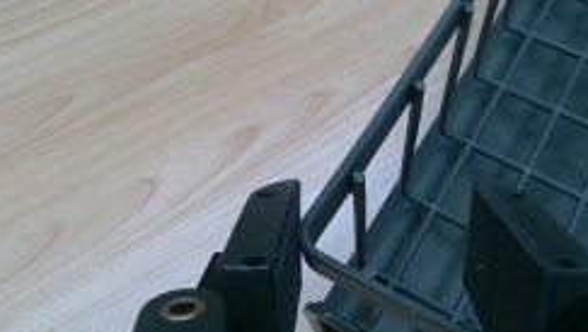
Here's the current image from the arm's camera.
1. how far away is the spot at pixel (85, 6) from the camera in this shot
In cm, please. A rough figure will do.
29 centimetres
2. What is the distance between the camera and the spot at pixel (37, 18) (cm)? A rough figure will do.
29 centimetres
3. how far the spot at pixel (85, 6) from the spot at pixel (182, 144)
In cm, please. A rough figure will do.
11 centimetres
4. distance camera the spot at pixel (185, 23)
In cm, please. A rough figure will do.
28 centimetres
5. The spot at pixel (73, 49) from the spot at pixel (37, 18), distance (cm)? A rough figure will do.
3 centimetres
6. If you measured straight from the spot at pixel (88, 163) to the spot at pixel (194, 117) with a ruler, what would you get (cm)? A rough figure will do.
5 centimetres
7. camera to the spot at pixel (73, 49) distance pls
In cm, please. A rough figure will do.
27 centimetres
